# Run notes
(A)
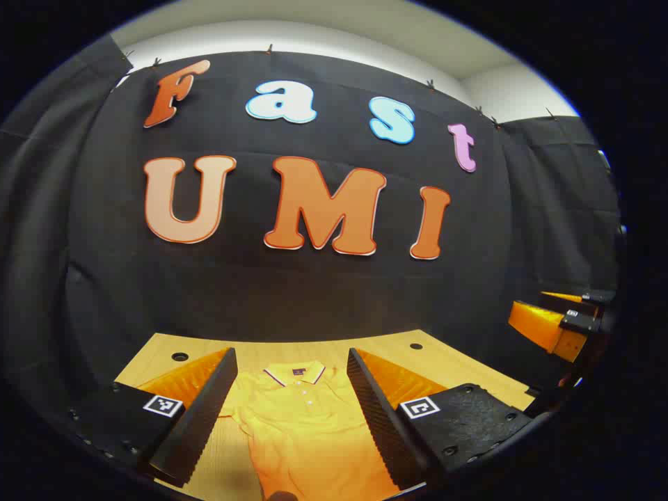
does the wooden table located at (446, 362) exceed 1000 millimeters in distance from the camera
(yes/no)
No
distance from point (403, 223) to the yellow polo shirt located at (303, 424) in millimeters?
732 millimeters
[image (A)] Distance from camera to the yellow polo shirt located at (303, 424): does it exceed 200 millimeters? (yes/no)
Yes
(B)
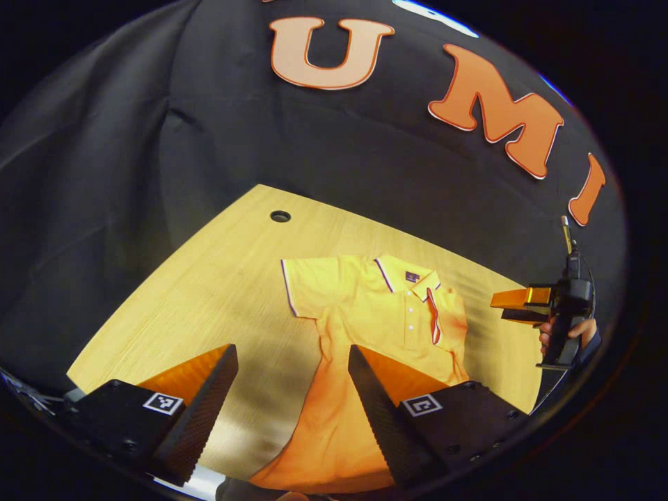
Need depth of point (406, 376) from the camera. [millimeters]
105 millimeters
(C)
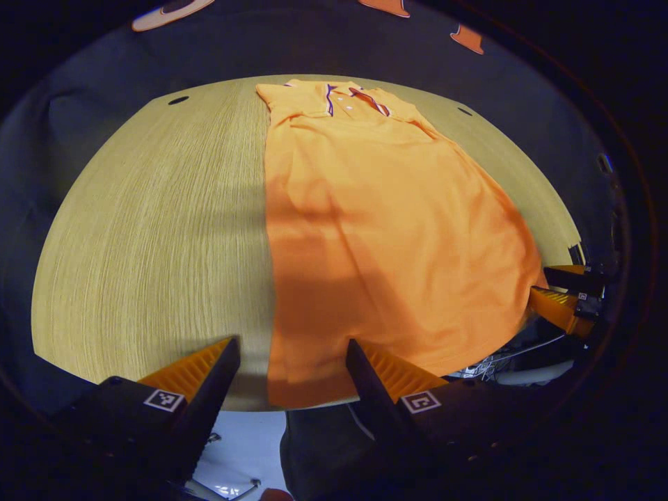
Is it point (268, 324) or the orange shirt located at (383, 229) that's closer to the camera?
Point (268, 324)
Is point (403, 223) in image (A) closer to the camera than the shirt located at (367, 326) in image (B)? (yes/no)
No
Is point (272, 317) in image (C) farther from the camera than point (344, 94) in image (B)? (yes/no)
No
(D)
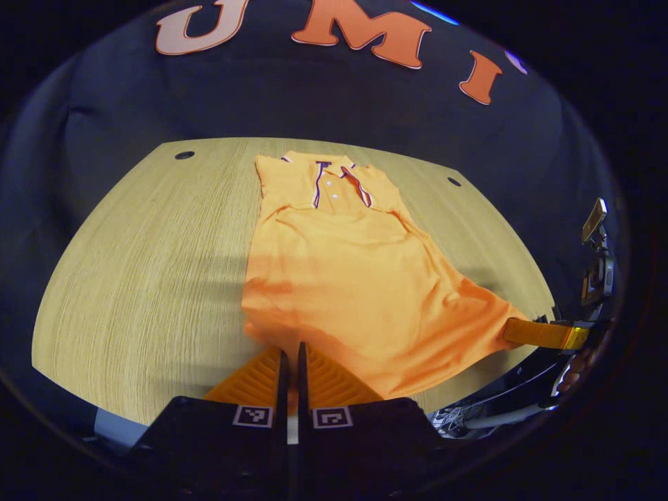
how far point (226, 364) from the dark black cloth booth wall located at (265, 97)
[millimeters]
699 millimeters
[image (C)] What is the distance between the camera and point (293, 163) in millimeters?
213 millimeters
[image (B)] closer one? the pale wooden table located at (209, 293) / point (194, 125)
The pale wooden table located at (209, 293)
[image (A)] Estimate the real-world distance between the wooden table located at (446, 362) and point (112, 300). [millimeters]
1210 millimeters
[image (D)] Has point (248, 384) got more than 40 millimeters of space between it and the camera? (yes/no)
Yes
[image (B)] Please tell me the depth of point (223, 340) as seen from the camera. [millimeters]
272 millimeters
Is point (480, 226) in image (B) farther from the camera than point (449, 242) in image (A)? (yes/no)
No
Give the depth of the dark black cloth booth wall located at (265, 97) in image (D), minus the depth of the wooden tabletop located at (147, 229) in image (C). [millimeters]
316 millimeters
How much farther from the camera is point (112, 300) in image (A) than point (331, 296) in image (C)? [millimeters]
315 millimeters
